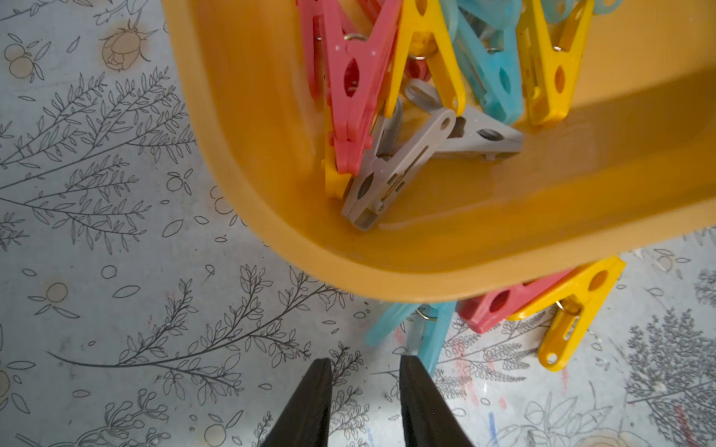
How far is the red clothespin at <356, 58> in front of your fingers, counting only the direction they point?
about 0.046 meters
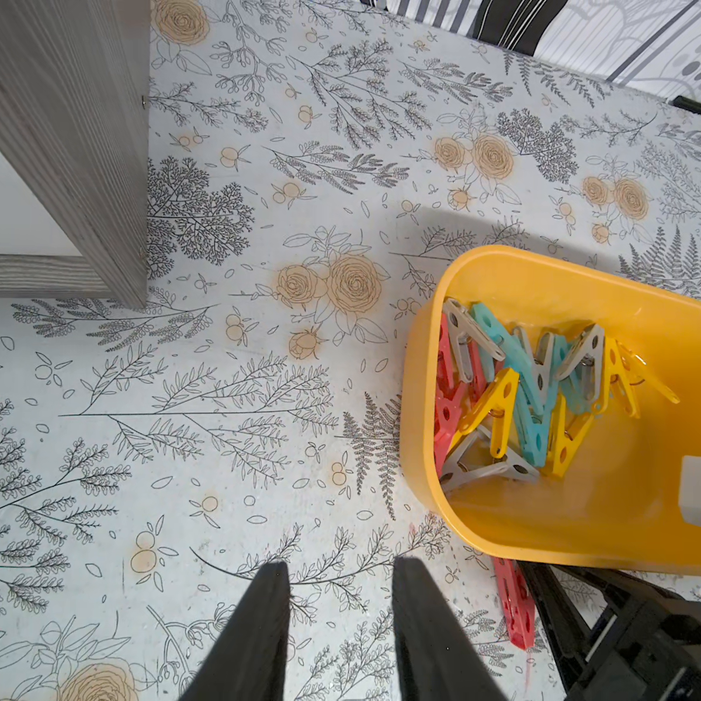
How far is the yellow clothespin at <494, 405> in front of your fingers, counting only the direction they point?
about 0.153 meters
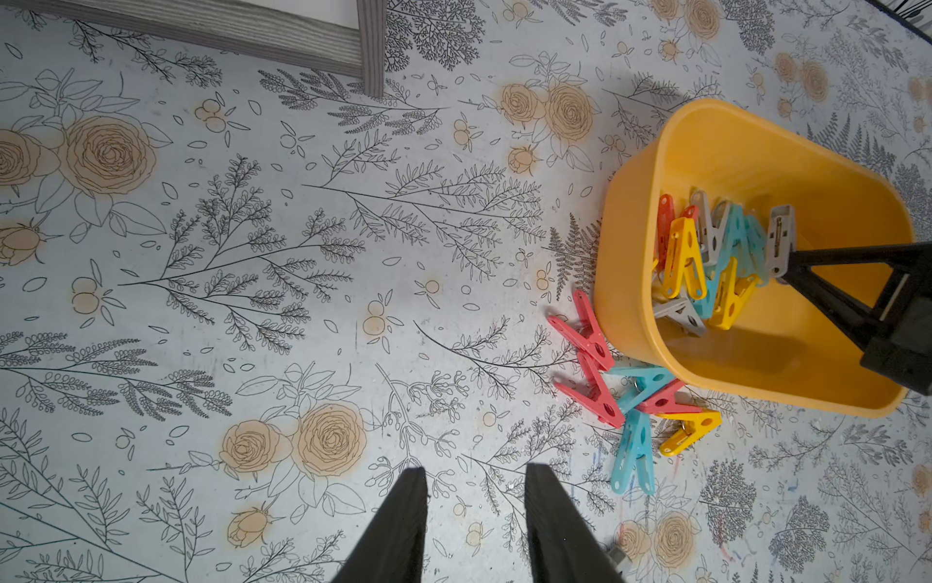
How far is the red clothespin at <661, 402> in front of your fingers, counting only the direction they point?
about 0.120 meters
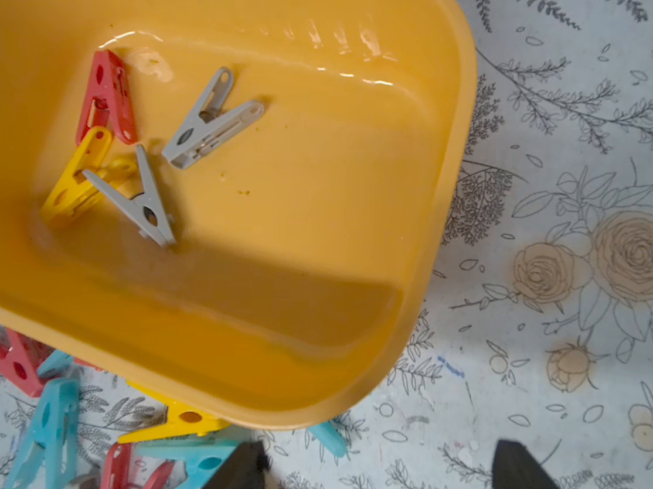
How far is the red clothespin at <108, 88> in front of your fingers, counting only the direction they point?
about 0.169 meters
